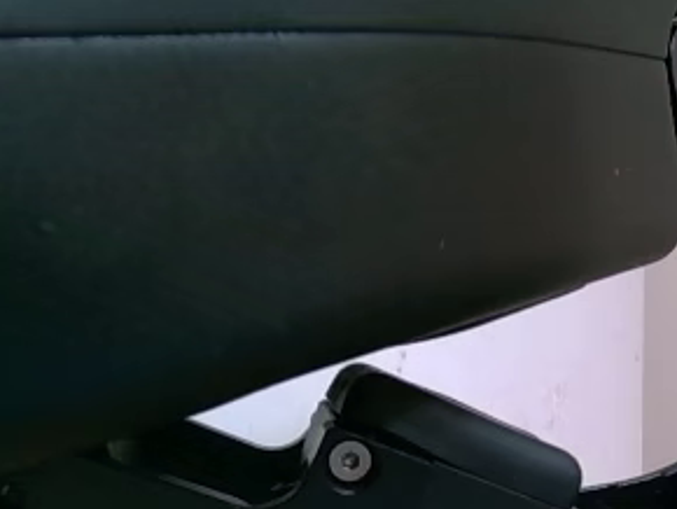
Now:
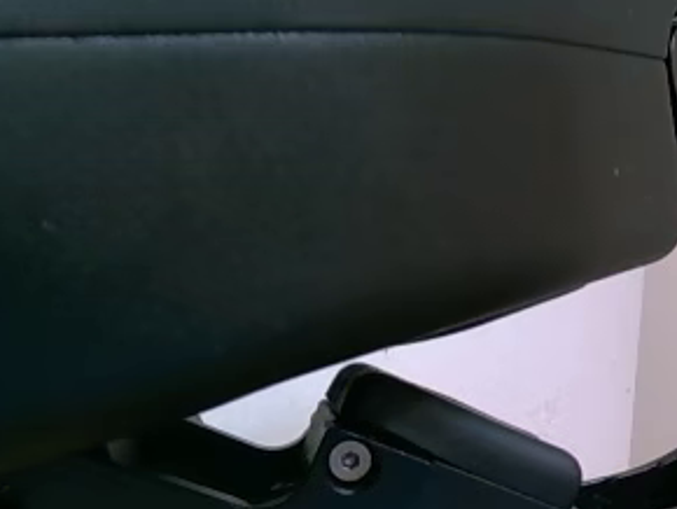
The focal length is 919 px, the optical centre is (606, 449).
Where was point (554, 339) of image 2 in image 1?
[559, 325]
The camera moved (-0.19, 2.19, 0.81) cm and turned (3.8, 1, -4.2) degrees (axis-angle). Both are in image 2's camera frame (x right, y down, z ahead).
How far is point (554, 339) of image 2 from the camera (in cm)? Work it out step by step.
Same point in image 1: (559, 325)
Lens distortion: small
Without the rotation = (559, 325) rotated by (-3.8, -1, 4.2) degrees = (550, 383)
Parallax in y = 383 - 339 = 44 px
Pixels from centre = 383 - 449 = -66 px
Depth = (focal length * move down - pixels from centre * move ahead) / parallax = (919 * 2.19 - (-66) * 0.81) / 44 = (2012.61 - (-53.46)) / 44 = 2066.07 / 44 = 47.0 cm
